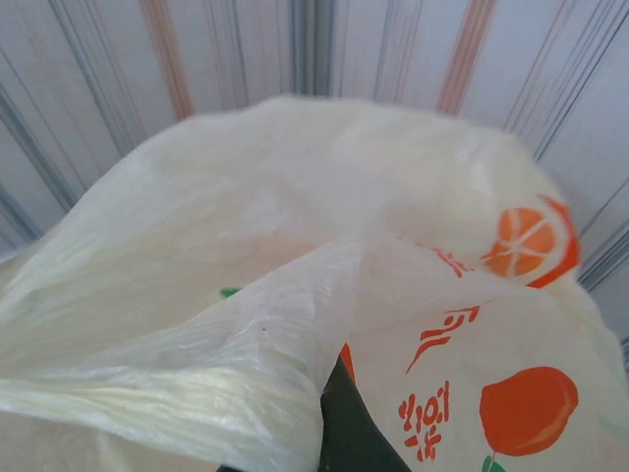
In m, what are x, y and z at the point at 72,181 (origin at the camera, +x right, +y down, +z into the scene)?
(-0.385, -0.084, 0.617)

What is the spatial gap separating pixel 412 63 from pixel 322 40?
20.2cm

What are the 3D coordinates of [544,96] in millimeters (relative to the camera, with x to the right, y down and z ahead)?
(256, -150, 422)

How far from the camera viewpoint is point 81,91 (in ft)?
1.777

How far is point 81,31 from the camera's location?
19.55 inches

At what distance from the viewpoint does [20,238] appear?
62.8 cm

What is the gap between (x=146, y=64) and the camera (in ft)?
1.866

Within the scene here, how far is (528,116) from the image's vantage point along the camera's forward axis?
0.445 meters

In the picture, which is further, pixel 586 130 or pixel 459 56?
pixel 459 56

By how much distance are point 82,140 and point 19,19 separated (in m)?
0.171

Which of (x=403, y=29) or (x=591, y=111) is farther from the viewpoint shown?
(x=403, y=29)

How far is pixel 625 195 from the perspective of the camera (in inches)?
15.63

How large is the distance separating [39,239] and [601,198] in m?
0.809

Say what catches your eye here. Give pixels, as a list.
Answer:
- bag (246, 246)

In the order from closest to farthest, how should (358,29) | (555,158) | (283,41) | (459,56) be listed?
(555,158)
(459,56)
(358,29)
(283,41)

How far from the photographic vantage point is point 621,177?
1.291 ft

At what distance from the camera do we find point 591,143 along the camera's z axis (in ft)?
1.321

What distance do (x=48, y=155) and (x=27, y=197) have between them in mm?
79
